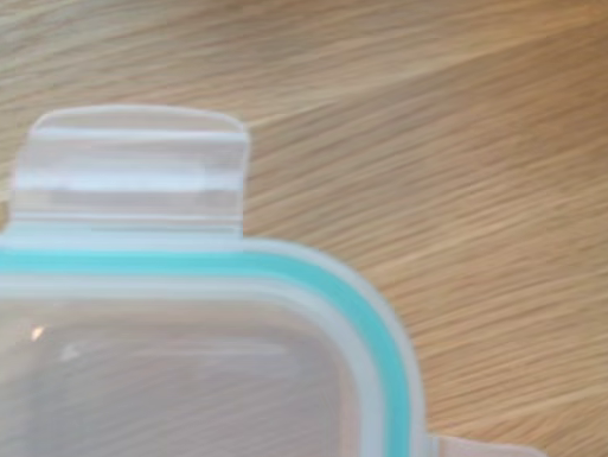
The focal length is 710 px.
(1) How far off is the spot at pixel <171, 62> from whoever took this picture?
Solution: 21.4 cm
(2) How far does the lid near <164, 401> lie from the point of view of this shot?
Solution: 20.9 cm
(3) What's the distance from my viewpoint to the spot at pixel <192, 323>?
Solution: 21.0 cm
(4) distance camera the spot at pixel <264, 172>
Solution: 21.0 cm
